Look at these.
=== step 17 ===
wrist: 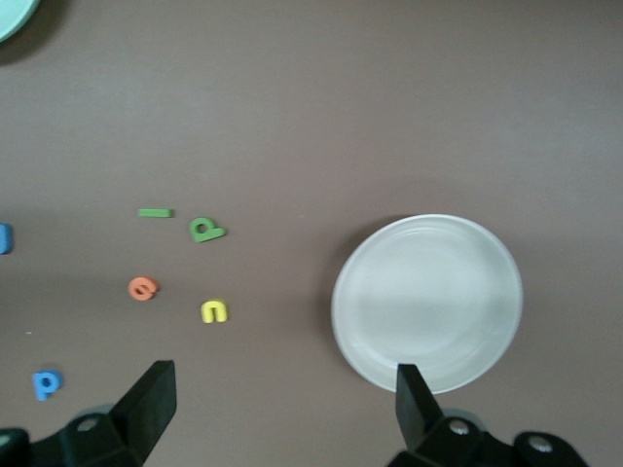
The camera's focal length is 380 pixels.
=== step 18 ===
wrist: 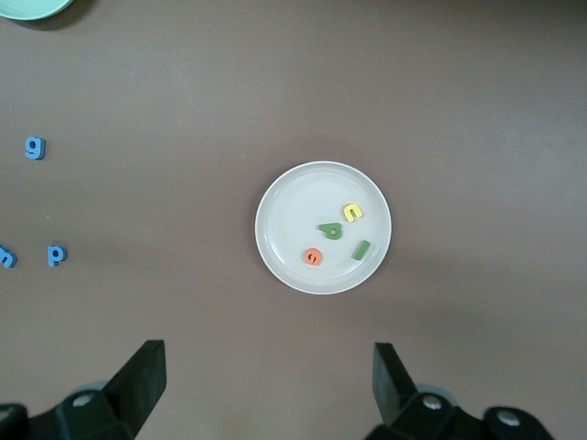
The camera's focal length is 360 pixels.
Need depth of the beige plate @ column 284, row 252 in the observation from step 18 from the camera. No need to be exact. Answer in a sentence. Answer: From the lens, the beige plate @ column 284, row 252 in the observation from step 18 is about 543 mm away.
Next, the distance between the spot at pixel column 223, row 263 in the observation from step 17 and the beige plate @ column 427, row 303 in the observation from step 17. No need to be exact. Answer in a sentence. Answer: The spot at pixel column 223, row 263 in the observation from step 17 and the beige plate @ column 427, row 303 in the observation from step 17 are 225 mm apart.
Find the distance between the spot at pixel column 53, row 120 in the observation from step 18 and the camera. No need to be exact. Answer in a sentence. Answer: The image puts the spot at pixel column 53, row 120 in the observation from step 18 at a depth of 529 mm.
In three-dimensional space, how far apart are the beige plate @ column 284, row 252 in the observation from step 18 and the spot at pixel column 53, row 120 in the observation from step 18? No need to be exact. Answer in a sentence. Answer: The direct distance between the beige plate @ column 284, row 252 in the observation from step 18 and the spot at pixel column 53, row 120 in the observation from step 18 works out to 401 mm.
